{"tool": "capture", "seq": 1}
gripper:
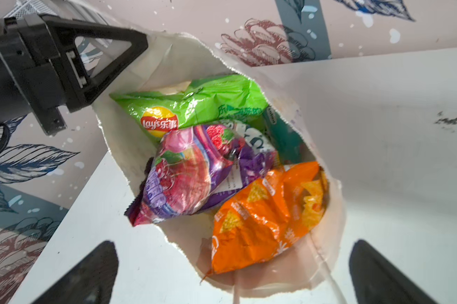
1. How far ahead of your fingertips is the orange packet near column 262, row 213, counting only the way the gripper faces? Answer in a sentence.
Depth-wise, along the approach, the orange packet near column 262, row 213 lies in front of the fingers by 68 mm.
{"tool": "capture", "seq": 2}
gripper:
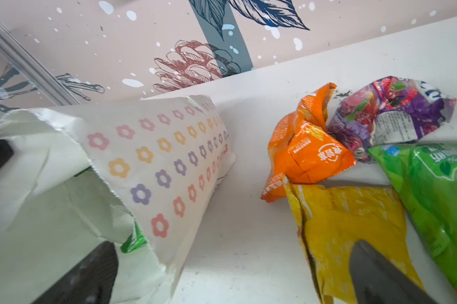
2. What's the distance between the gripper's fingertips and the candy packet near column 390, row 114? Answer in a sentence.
The candy packet near column 390, row 114 is located 234 mm from the end effector's fingertips.
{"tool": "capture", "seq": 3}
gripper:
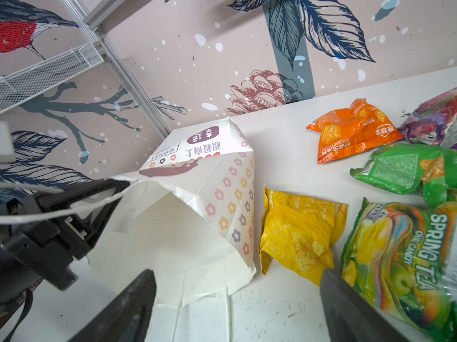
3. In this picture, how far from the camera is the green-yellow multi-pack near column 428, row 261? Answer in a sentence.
Measured from the camera, the green-yellow multi-pack near column 428, row 261 is 149 mm away.
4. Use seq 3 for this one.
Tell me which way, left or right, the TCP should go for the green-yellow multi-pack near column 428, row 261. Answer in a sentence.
Measured against the claw, the green-yellow multi-pack near column 428, row 261 lies right.
